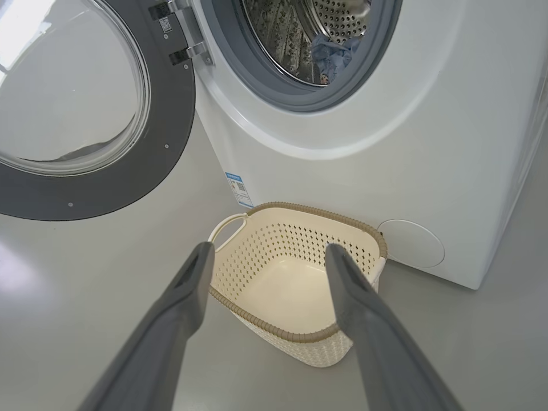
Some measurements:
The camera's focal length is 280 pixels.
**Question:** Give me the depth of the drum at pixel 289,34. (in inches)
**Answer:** 21.0 inches

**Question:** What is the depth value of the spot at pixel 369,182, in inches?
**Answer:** 16.6 inches

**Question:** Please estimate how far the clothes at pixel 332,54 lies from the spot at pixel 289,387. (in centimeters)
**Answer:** 56.6 centimeters

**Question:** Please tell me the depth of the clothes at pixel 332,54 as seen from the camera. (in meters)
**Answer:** 0.519 meters

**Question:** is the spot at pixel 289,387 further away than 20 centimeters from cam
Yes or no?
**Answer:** Yes

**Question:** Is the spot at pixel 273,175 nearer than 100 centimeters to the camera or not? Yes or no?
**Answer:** Yes

